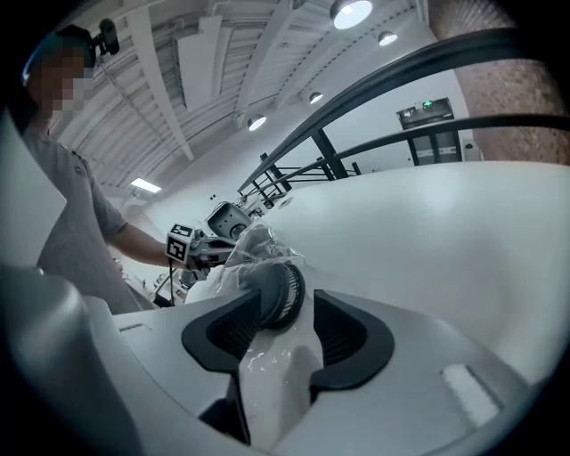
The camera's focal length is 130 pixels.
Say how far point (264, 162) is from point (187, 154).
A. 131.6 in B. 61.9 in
A.
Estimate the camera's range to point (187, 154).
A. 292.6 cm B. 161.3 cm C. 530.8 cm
A.
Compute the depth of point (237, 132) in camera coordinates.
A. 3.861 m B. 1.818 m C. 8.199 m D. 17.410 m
A.
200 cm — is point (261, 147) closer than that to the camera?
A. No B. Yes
A.
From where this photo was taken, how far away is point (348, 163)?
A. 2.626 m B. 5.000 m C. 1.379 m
B.
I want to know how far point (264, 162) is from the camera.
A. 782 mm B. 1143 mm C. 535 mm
B.
